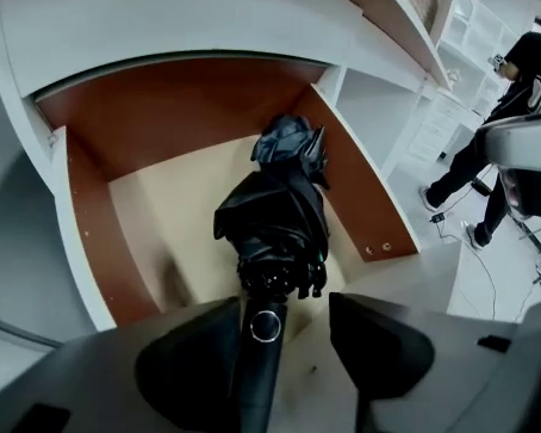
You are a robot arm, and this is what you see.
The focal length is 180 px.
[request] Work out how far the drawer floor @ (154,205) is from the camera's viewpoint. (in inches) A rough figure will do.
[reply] 7 in from the camera.
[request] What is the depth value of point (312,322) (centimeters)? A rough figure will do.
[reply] It's roughly 21 cm from the lens.
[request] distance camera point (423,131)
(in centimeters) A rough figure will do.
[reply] I'd estimate 126 cm.
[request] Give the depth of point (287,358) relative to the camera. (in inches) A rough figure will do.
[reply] It's roughly 7 in from the lens.
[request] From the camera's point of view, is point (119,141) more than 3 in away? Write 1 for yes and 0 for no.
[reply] 1
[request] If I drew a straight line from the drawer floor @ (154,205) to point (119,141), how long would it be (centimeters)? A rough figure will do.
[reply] Straight line: 8 cm.
